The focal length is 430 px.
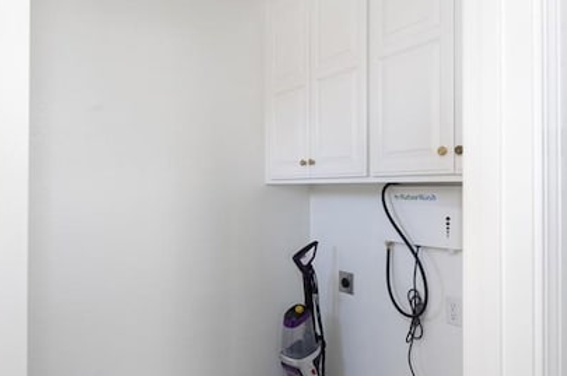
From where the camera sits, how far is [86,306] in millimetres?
1863

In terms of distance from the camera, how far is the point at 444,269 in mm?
1827

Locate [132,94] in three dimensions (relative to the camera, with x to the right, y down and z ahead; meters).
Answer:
(-0.73, -0.45, 2.04)

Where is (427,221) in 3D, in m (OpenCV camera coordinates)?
(0.61, 0.15, 1.87)

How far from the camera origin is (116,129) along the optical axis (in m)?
1.99

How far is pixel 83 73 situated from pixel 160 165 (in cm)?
54

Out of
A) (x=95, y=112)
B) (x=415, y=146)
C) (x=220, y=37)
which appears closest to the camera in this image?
(x=415, y=146)

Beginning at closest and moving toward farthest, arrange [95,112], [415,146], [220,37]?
[415,146] < [95,112] < [220,37]

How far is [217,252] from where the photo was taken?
225cm

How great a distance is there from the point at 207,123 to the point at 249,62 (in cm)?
44

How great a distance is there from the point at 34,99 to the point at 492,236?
181cm

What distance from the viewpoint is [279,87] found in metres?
2.35

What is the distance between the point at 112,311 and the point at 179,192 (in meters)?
0.66

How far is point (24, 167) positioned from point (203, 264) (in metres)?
1.90

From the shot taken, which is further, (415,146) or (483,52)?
(415,146)

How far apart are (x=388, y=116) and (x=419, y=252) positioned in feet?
2.05

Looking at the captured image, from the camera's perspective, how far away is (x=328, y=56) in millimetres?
2014

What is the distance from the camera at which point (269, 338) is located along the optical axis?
2.39m

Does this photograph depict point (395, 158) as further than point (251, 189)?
No

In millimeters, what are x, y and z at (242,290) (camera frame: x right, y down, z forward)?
(-228, 566, 2318)

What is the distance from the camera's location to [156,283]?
2058 millimetres

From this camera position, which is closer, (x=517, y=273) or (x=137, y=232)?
(x=517, y=273)

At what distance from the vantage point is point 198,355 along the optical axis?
7.06 ft
